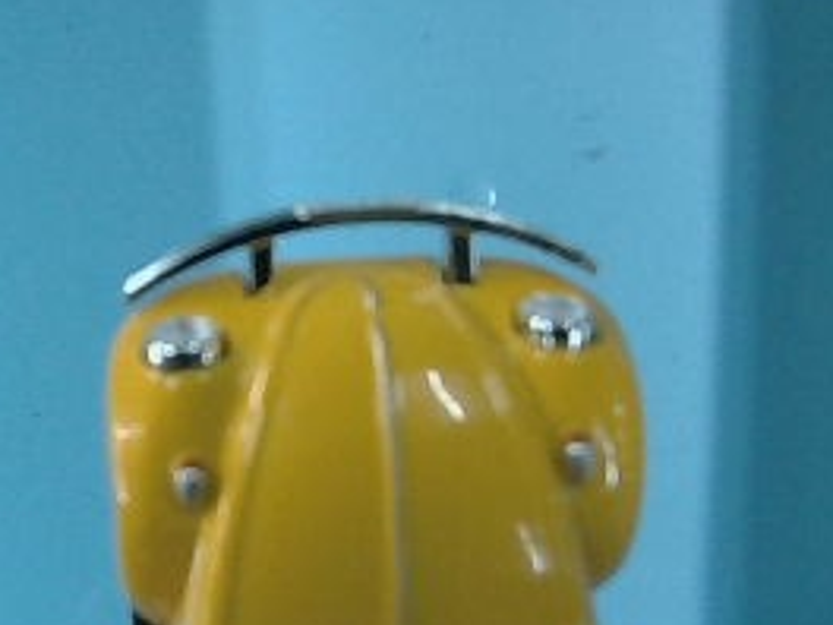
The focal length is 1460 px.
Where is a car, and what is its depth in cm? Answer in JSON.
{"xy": [380, 456], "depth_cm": 12.1}
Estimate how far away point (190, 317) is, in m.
0.133
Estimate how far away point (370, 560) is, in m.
0.119
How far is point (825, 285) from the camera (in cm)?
28.5
